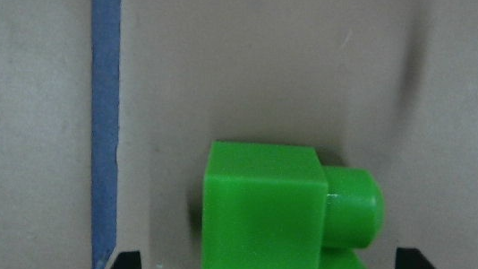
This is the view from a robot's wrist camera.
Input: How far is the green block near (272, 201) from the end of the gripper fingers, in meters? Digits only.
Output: 0.046
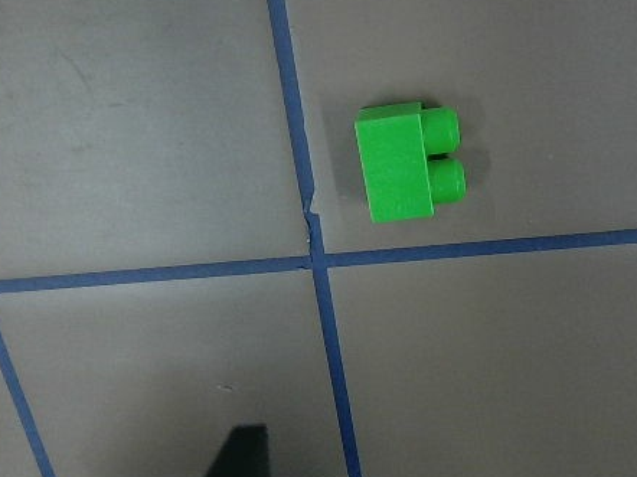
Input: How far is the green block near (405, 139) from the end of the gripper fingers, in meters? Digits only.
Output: 0.236
